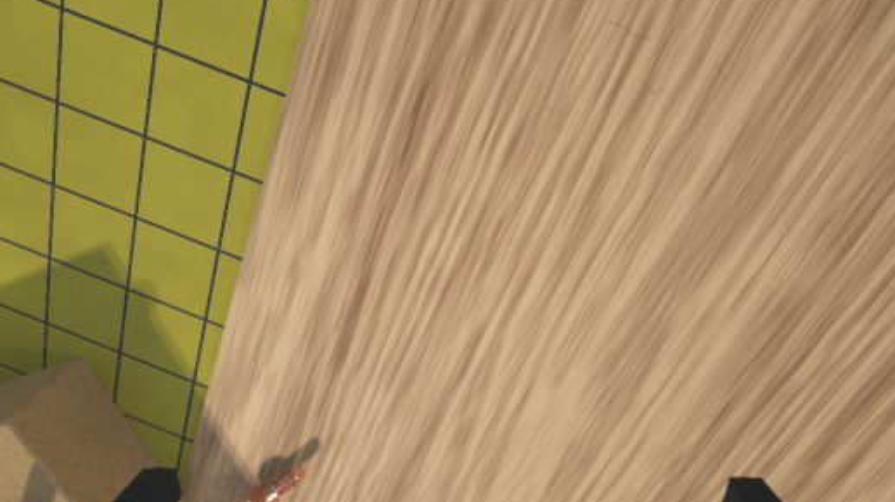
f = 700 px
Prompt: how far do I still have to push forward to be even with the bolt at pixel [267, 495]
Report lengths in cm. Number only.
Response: 6.3

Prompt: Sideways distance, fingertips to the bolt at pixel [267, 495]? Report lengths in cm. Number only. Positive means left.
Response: 5.2

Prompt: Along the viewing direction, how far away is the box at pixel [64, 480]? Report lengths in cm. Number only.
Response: 18.0

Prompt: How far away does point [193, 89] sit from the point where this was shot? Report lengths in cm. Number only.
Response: 15.4

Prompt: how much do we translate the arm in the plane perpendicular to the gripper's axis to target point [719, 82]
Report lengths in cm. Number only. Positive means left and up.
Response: -4.9, 4.6

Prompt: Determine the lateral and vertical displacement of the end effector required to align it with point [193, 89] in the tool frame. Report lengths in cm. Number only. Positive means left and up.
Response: 5.8, 3.9

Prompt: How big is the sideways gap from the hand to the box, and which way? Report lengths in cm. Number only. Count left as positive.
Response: 10.0

